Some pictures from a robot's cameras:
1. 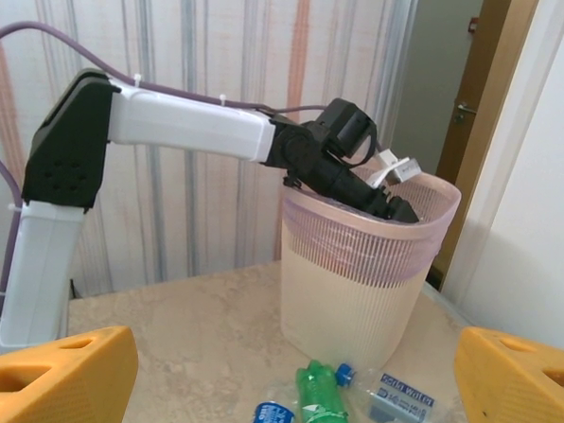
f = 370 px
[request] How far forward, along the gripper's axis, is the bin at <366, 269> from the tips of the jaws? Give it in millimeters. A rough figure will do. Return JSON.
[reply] {"value_mm": 350}
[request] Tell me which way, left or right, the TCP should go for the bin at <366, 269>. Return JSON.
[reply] {"value": "right"}
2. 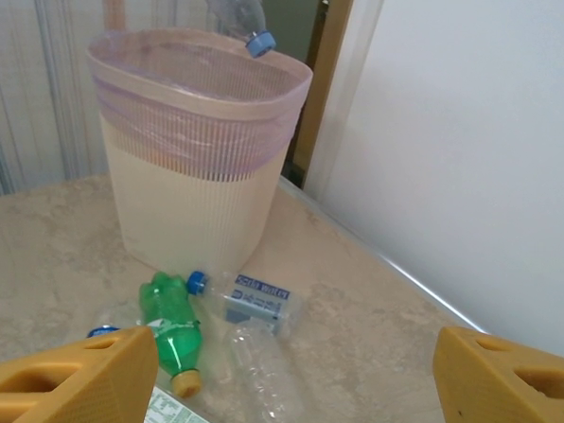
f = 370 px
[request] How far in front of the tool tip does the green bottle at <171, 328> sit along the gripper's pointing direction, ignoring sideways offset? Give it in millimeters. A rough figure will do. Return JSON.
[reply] {"value_mm": 252}
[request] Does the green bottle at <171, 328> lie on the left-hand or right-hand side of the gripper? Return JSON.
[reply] {"value": "left"}
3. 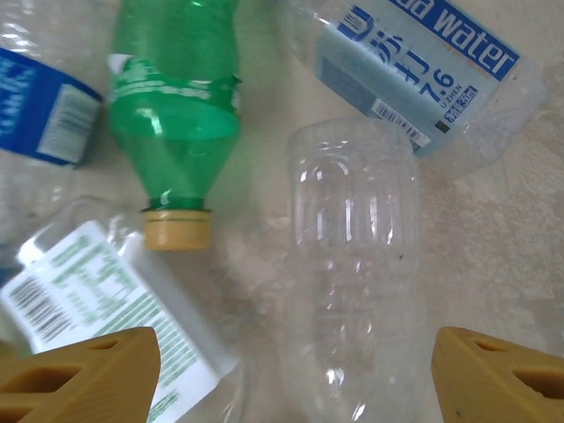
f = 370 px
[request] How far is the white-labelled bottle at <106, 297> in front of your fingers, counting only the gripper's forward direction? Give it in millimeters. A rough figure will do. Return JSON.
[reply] {"value_mm": 58}
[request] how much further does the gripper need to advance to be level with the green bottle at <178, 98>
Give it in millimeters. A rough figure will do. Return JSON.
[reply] {"value_mm": 91}
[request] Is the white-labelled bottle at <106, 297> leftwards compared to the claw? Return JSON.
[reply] {"value": true}
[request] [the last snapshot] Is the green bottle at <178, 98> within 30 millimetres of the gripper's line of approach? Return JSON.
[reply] {"value": false}
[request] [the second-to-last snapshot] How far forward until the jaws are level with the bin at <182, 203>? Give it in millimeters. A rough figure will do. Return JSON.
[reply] {"value_mm": 352}
